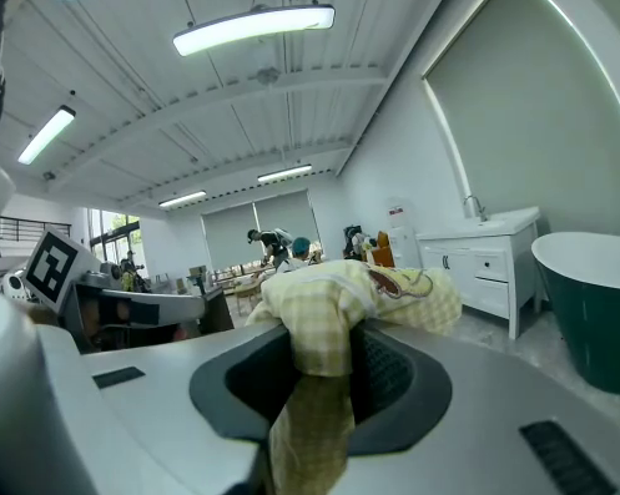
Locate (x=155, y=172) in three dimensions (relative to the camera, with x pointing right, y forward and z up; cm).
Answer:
(-295.7, 288.4, 132.6)

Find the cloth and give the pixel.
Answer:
(351, 297)

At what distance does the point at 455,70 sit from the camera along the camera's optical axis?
3.354ft

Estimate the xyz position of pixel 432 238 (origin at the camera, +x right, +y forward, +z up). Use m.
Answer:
(1.092, 1.493, 0.060)

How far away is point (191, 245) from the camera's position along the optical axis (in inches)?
178.82

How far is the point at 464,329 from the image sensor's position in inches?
47.20

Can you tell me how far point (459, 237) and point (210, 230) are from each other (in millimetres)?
5026

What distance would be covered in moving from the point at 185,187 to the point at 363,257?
3818 millimetres

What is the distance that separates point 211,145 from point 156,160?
1.02 metres

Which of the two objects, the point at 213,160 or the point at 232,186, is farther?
the point at 232,186

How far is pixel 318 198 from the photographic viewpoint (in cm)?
453.7

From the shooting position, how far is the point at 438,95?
136.6 cm

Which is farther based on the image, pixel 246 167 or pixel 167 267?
pixel 167 267

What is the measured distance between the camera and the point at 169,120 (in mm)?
1575

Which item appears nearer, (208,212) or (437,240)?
(437,240)

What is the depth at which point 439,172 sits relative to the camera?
1724mm

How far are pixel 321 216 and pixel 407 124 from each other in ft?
9.55

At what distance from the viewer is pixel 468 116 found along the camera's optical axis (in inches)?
45.68
